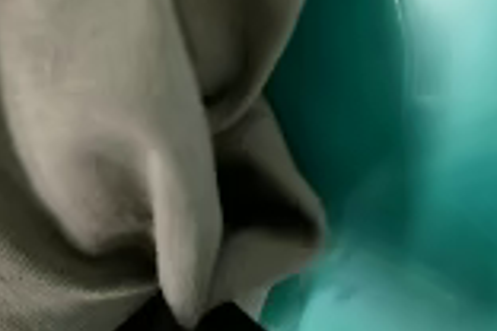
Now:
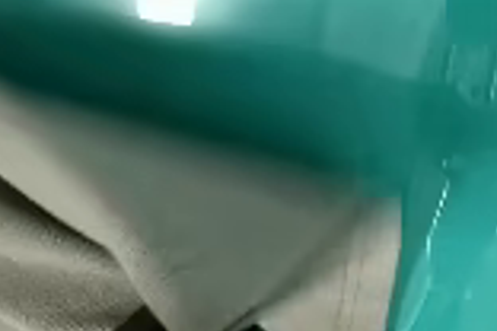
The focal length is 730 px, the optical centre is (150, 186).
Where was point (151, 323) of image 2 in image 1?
on the gripper
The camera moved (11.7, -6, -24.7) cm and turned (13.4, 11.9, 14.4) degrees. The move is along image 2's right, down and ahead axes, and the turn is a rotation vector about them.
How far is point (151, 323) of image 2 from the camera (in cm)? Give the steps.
In image 1: it moves with the camera, so can't triangulate
Depth ~ 14.0 cm
